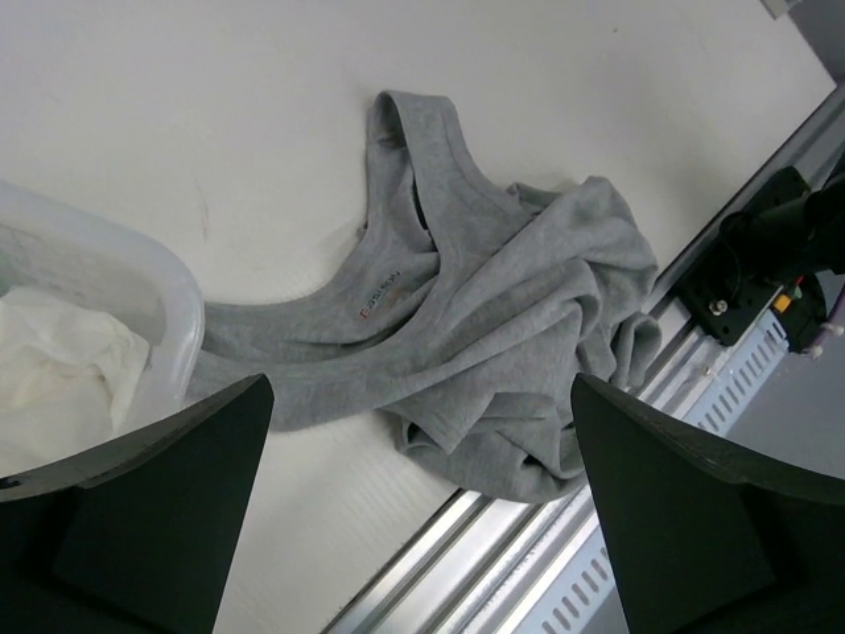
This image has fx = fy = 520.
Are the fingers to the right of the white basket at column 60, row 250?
yes
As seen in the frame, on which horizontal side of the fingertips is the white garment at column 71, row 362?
left
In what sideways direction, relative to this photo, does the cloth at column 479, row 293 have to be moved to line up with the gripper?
left
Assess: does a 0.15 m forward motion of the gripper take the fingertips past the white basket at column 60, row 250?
yes
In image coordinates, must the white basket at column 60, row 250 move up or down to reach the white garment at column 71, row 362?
down
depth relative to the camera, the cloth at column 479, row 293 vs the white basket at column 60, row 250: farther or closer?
farther
